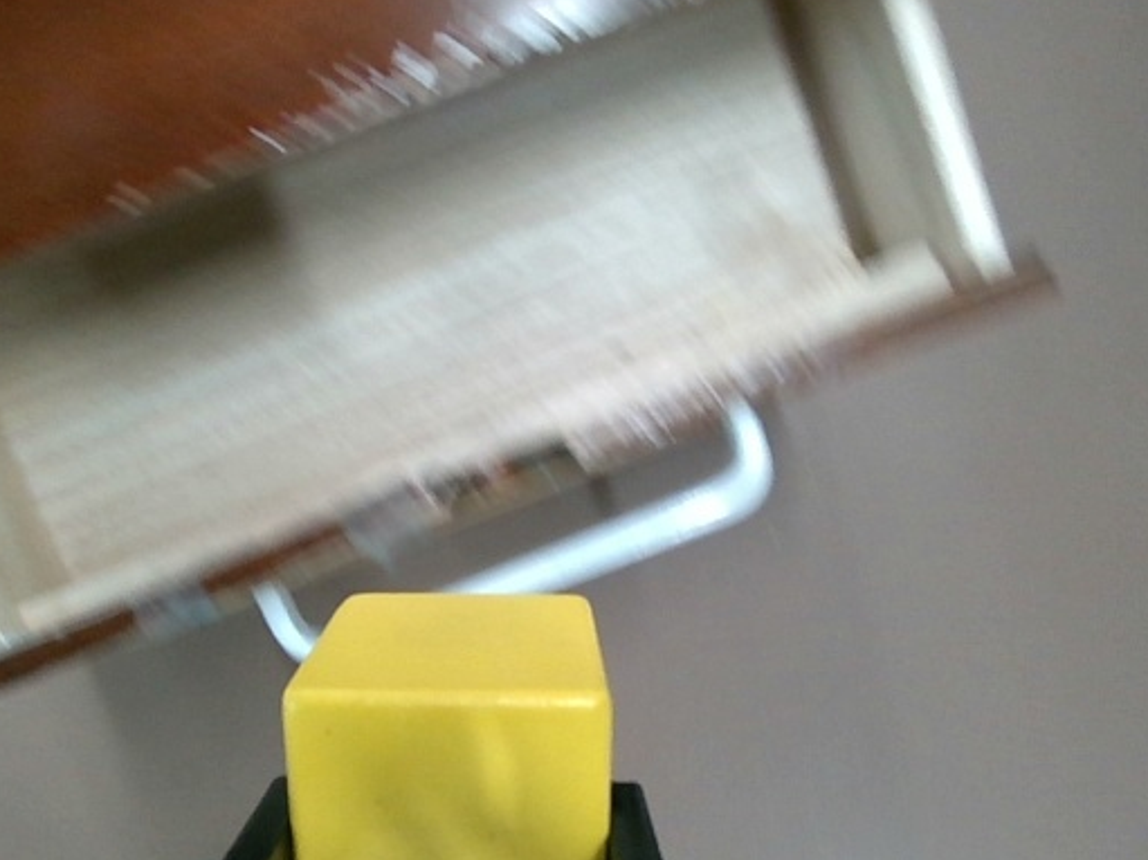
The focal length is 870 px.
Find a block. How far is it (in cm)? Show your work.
Pixel: (445, 780)
Endpoints: (289, 786), (612, 783)
Size in pixels = √((612 − 289)² + (786 − 783)²) = 323 px
Physical size ≈ 5.0 cm
Distance from the camera = focal length × physical size ÷ size in pixels = 870 × 5.0 ÷ 323 = 13.5 cm
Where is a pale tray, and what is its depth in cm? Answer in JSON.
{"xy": [427, 344], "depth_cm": 29.7}
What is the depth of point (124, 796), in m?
0.422
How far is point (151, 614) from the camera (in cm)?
24.3
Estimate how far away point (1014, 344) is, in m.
0.427
